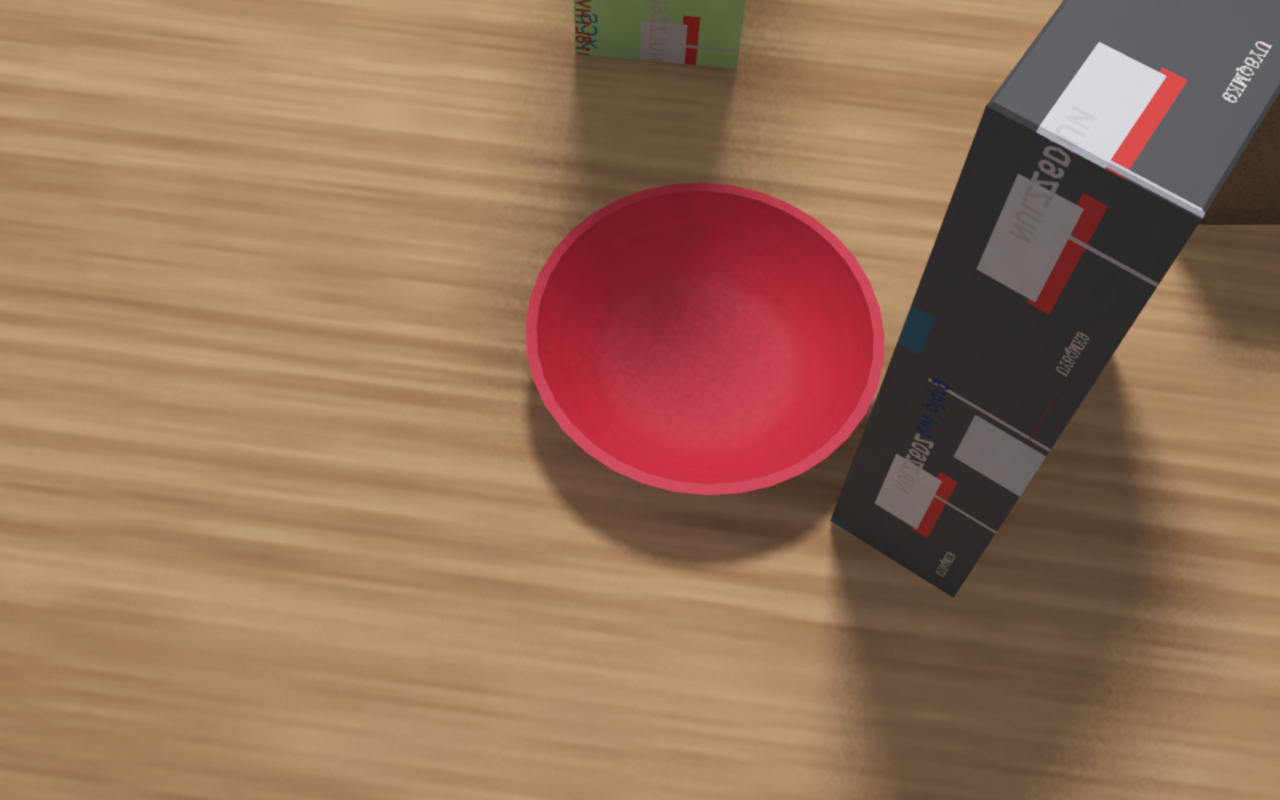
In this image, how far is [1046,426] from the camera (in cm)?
29.6

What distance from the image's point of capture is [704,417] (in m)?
0.403

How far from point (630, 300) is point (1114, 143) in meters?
0.203

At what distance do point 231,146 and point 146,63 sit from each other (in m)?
0.045

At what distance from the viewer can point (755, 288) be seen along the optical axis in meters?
0.421

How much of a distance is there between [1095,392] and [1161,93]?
0.622 feet

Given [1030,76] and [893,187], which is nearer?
[1030,76]

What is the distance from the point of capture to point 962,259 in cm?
27.0

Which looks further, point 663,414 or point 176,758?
point 663,414

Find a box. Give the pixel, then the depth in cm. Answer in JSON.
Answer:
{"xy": [1051, 259], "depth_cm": 25.5}

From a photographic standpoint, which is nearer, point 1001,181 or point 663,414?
point 1001,181

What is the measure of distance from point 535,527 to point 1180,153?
0.210 m

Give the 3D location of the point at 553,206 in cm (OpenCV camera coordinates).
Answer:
(-2.6, -5.9, 43.9)

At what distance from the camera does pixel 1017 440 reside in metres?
0.306

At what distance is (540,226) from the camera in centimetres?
43.5

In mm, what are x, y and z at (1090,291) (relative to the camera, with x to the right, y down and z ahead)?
(80, -19, 255)

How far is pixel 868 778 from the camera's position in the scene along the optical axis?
14.25 inches

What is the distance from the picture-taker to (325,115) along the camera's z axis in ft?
1.484
